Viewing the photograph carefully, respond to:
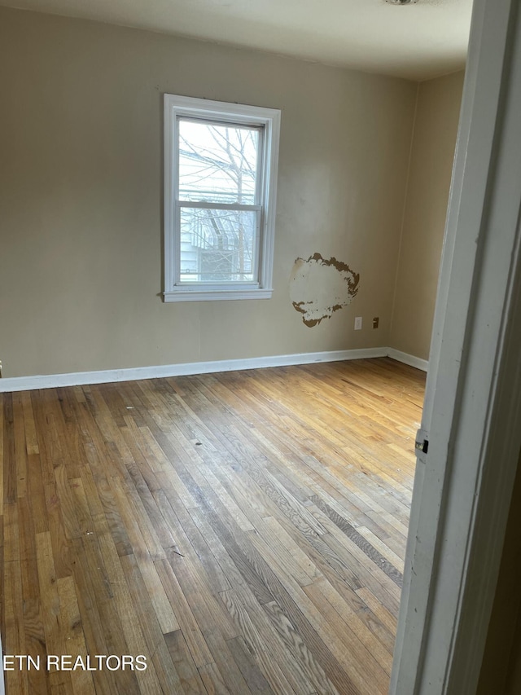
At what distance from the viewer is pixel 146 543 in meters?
2.03

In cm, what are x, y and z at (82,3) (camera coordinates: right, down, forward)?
(-112, -215, 308)

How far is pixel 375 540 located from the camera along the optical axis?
211 centimetres

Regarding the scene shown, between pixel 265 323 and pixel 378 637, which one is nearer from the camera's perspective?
pixel 378 637

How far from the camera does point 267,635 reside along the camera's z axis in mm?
1590

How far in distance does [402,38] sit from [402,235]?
5.87ft

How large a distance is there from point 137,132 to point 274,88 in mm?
1190

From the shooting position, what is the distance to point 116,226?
3736 millimetres

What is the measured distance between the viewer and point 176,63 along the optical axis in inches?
144

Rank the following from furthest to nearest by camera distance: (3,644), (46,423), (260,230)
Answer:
(260,230)
(46,423)
(3,644)

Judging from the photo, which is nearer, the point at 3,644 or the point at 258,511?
the point at 3,644

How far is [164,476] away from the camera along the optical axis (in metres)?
2.56

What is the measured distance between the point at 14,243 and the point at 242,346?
6.49 feet

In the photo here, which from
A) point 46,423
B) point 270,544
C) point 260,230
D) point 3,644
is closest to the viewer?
point 3,644

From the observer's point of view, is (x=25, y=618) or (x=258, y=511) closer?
(x=25, y=618)

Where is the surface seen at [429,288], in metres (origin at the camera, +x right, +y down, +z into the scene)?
(1.57, -0.55, 4.58)

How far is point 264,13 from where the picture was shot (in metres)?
3.10

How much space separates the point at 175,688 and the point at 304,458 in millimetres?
1550

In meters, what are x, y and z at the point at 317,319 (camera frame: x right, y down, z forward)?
(0.54, -0.26, 4.69)

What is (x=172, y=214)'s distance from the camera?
3869mm

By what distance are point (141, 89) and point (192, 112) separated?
0.41 meters

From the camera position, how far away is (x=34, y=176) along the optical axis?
3439mm

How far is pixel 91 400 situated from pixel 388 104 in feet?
12.0
